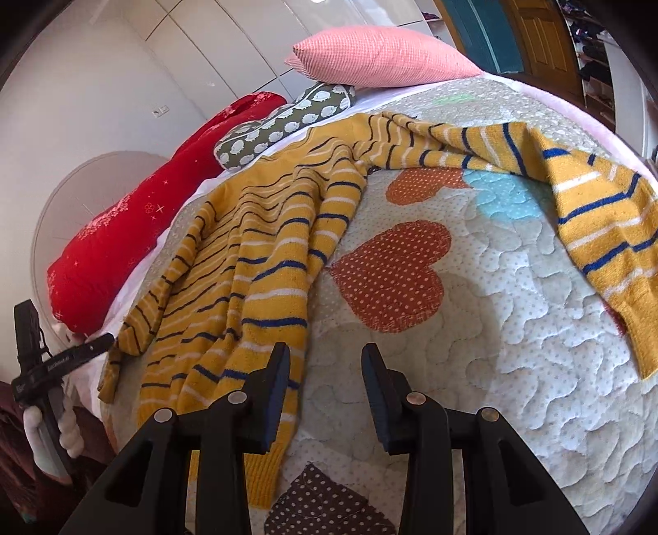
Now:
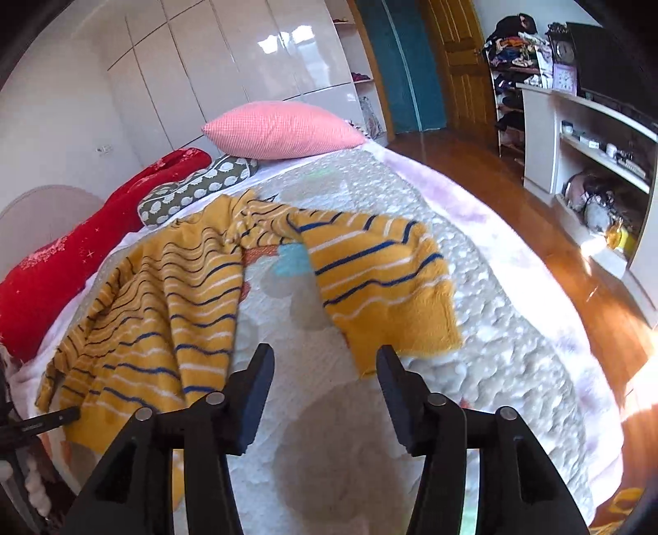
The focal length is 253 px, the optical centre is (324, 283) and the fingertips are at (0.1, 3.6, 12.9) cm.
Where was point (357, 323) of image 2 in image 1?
[633, 303]
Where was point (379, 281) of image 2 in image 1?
[629, 244]
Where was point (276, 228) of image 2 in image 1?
[455, 145]
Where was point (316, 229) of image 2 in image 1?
[562, 158]
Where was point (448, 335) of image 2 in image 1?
out of view
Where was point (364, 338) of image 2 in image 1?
[642, 323]
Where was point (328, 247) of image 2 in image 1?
[577, 187]
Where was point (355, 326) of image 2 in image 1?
[632, 307]
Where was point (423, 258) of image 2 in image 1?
[656, 223]
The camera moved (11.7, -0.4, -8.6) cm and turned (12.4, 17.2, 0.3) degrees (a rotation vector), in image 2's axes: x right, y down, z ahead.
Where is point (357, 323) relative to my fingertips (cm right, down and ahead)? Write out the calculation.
Match in image 1: (633, 303)
Lens distortion: too large to triangulate
Estimated depth ≈ 18.2 cm
Right of the camera = (x - centre x) · depth / focal length = (357 - 324) · 18.2 / 253 = 2.4 cm
Down from the camera = (y - centre y) · depth / focal length = (323 - 283) · 18.2 / 253 = 2.9 cm
From the fingertips = (right, down, depth) - fingertips = (2.4, 2.9, 18.2) - (0.1, 3.6, 12.9) = (2.3, -0.7, 5.3) cm
Between the fingers? no
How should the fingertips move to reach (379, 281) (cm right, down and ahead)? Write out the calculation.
Match in image 1: (629, 244)
Lens distortion: too large to triangulate
Estimated depth ≈ 20.6 cm
Right of the camera = (x - centre x) · depth / focal length = (379 - 324) · 20.6 / 253 = 4.5 cm
Down from the camera = (y - centre y) · depth / focal length = (281 - 283) · 20.6 / 253 = -0.2 cm
From the fingertips = (right, down, depth) - fingertips = (4.5, -0.2, 20.6) - (0.1, 3.6, 12.9) = (4.4, -3.8, 7.7) cm
Between the fingers? no
